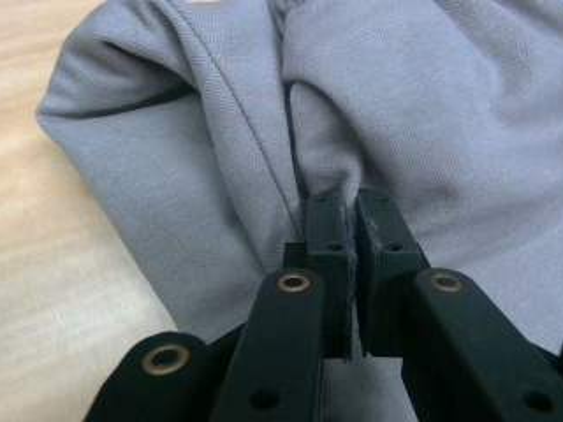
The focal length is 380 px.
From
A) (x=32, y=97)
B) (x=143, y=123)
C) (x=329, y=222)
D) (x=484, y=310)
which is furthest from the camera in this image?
(x=32, y=97)

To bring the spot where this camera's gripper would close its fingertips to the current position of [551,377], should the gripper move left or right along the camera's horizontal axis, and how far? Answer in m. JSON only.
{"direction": "right", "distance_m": 0.017}

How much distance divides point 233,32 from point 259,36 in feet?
0.034

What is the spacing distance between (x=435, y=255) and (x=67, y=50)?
0.109 metres

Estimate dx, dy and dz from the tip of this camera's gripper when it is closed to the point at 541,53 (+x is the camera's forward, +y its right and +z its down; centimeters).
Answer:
(0.2, 6.4, -5.8)

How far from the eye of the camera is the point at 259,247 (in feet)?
0.309

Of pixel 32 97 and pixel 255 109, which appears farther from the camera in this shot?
pixel 32 97

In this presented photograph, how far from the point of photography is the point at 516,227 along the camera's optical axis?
3.98 inches

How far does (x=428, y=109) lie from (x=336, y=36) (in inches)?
1.24

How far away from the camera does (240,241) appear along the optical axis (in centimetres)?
9.6

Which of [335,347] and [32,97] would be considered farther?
[32,97]

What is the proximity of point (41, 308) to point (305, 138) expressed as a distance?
0.277ft

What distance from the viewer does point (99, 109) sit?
0.107 meters

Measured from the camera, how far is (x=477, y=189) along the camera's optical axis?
9.5 cm

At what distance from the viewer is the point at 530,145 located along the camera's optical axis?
11.1 cm

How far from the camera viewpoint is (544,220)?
0.344ft

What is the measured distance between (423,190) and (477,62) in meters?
0.047

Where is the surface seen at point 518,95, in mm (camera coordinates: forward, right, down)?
(114, 74, -36)

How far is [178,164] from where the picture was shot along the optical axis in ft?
0.338

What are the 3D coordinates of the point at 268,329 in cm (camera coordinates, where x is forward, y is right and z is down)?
(6.0, -0.2, 1.9)

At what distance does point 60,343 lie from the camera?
10.3cm

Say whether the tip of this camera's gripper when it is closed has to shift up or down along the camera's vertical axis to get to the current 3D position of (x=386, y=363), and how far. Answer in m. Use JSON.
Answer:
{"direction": "down", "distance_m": 0.027}

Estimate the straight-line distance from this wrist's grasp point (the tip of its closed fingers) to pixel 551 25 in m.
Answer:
0.102

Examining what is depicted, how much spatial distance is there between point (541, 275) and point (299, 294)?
0.235 feet

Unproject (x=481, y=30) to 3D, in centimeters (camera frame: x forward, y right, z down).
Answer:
(11.1, 6.1, -5.5)

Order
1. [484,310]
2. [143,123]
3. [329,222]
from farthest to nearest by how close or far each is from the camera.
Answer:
[143,123] > [329,222] > [484,310]

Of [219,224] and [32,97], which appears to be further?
[32,97]
